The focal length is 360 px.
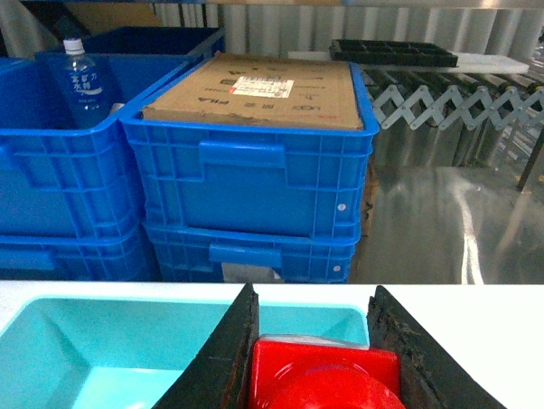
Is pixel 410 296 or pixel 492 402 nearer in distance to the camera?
pixel 492 402

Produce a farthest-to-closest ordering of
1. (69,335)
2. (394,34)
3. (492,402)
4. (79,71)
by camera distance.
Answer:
(394,34) → (79,71) → (69,335) → (492,402)

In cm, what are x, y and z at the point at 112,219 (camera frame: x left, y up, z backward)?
(21.4, -2.0, -48.7)

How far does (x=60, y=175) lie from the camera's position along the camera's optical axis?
448 mm

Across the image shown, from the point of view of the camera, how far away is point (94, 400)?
36.2 cm

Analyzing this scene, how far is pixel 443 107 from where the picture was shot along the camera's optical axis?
1.299m

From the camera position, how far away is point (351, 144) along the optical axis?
43.1 centimetres

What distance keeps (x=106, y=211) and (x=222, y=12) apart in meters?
1.558

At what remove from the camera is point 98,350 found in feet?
1.247

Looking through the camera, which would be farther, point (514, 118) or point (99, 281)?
point (514, 118)

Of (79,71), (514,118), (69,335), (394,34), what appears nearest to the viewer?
(69,335)

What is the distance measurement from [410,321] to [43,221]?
0.532 m

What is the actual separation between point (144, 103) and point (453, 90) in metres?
1.150

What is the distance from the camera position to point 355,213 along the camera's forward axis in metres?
0.493

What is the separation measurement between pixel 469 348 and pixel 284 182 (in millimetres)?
301

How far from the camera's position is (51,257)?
0.508 m

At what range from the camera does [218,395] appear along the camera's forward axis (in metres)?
0.061

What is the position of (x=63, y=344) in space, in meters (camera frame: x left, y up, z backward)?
(0.215, -0.144, -0.372)

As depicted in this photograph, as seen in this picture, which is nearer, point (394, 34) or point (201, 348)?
point (201, 348)

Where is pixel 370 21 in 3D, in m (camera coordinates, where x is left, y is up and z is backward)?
(-0.476, 0.891, -1.757)

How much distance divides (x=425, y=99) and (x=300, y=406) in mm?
1397

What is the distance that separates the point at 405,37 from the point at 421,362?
2.039 metres

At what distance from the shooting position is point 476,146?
2.024m
